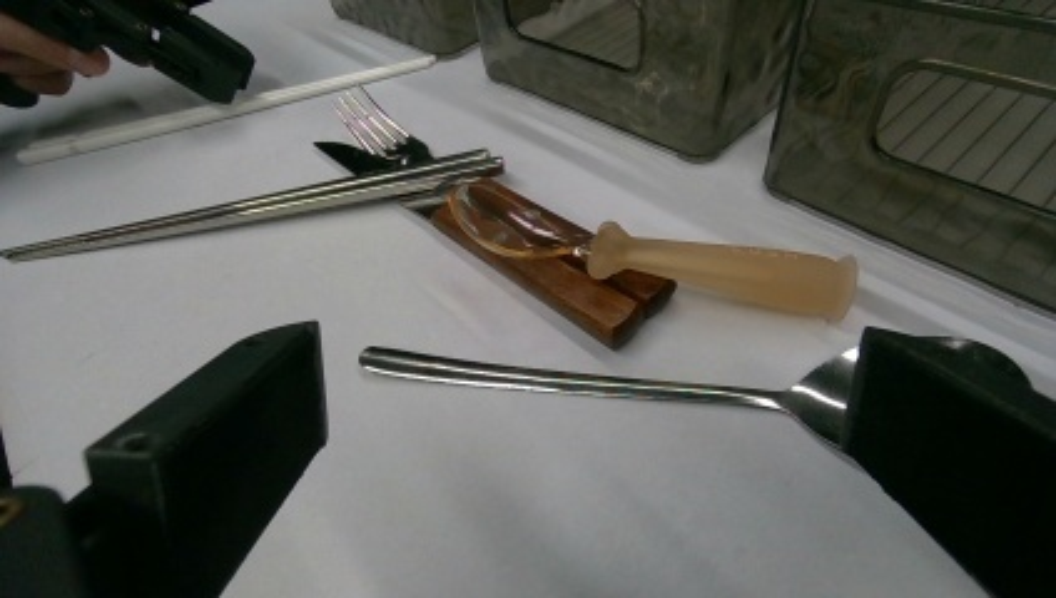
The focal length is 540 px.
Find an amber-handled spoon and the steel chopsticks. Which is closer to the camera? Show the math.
Amber-handled spoon: at (696, 267), depth ≈ 16.7 cm
Steel chopsticks: at (262, 208), depth ≈ 24.2 cm
Comparison: 16.7 < 24.2
Closer: amber-handled spoon
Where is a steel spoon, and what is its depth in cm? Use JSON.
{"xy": [586, 379], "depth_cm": 16.6}
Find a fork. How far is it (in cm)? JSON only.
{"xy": [374, 123], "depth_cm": 29.0}
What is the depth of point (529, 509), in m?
0.142
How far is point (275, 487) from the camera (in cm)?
7.5
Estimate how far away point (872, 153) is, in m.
0.172
